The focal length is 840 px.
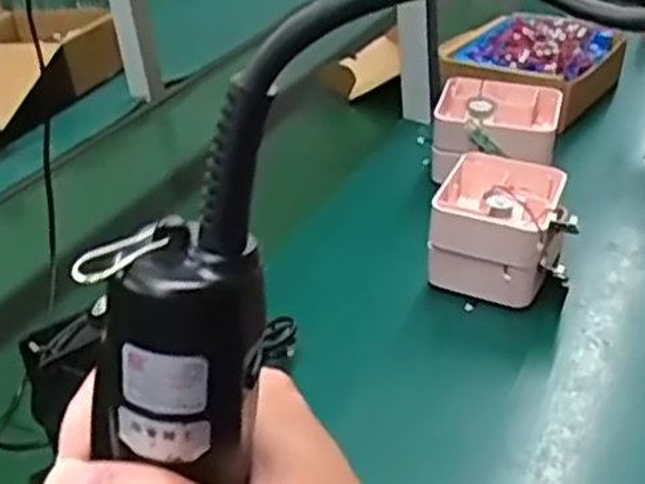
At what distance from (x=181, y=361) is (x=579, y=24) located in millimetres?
1008

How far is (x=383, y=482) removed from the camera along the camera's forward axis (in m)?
0.70

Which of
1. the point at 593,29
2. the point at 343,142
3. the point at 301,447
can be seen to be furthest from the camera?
the point at 343,142

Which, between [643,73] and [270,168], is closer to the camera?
[643,73]

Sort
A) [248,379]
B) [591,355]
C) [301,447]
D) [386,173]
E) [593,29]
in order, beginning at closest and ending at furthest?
[248,379] → [301,447] → [591,355] → [386,173] → [593,29]

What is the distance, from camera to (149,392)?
0.668 feet

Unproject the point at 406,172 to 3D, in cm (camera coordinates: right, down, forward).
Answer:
(9.8, -8.1, 98.1)

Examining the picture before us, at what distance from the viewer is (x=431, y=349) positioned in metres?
0.73

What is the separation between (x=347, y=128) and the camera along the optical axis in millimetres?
1201

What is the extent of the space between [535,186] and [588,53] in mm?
352

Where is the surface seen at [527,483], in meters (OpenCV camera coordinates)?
(0.142, 0.167, 0.584)

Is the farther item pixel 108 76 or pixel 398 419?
pixel 108 76

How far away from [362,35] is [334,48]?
57 millimetres

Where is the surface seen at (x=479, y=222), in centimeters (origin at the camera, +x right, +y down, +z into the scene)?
(13.0, -1.6, 70.0)

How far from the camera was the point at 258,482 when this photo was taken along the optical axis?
235mm

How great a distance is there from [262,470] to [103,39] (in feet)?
3.67

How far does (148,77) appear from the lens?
4.075 ft

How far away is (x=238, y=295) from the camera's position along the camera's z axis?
0.662 feet

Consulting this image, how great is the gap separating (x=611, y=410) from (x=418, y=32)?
21.22 inches

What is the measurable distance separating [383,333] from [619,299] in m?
0.21

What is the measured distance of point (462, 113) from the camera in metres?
0.90

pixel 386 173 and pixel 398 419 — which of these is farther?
pixel 386 173

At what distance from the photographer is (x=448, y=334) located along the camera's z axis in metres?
0.73
